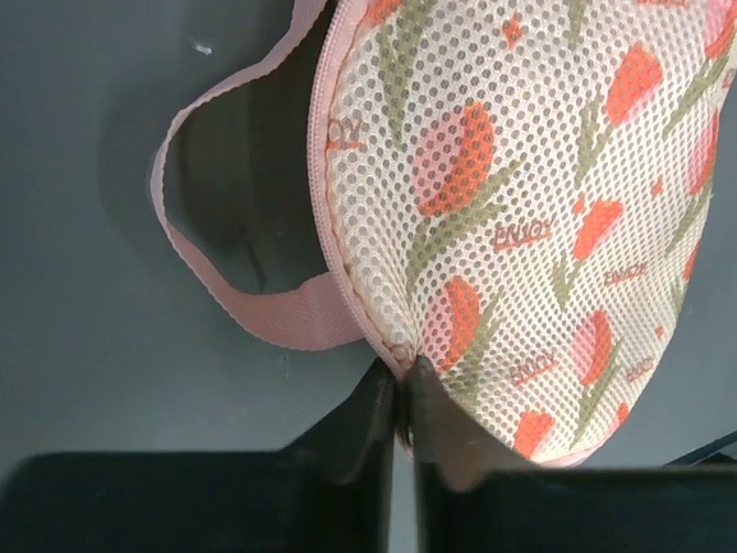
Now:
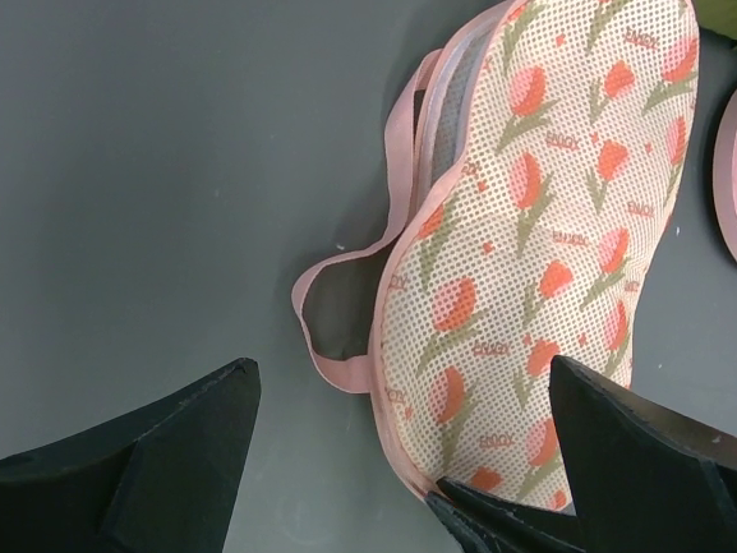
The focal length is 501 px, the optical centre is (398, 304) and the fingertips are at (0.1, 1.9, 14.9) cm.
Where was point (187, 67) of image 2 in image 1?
out of view
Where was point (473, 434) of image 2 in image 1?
[498, 371]
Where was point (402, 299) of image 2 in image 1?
[361, 169]
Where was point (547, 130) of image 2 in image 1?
out of view
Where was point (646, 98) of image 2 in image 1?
out of view
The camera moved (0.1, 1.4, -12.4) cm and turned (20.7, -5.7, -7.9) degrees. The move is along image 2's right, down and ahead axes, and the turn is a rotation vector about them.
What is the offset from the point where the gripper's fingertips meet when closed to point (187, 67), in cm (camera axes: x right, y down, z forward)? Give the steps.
Same point in image 1: out of view, so can't triangulate
Estimated depth: about 23.1 cm
Right of the camera: about -9.9 cm
Down from the camera: about -11.1 cm
From the fingertips = (right, down, depth) - fingertips = (-9.9, -11.1, 23.1) - (0.1, 1.9, 14.9) = (-10.0, -13.0, 8.2) cm
Is that point where the fingertips would close? no
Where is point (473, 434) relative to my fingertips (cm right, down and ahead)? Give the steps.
Same point in image 1: (498, 371)
Lens distortion: small
Corrected for the turn = (498, 371) rotated by (-20.7, 5.7, 7.9) degrees = (543, 598)
Shift in y = 598 - 434 = 164 px
Pixels from centre = 598 - 304 = 294 px
Depth = (focal length * move down - pixels from centre * move ahead) / shift = (501 * 1.4 - 294 * (-12.4)) / 164 = (701.4 - (-3645.6)) / 164 = 4347 / 164 = 26.5 cm
Right of the camera = (x - centre x) * depth / focal length = (473 - 398) * 26.5 / 501 = 4.0 cm
Down from the camera = (y - centre y) * depth / focal length = (434 - 304) * 26.5 / 501 = 6.9 cm
From the fingertips = (right, down, depth) - fingertips = (4.0, 6.9, 26.5) - (0.1, 1.9, 14.9) = (3.9, 5.0, 11.6) cm
Is that point where the fingertips would close? no
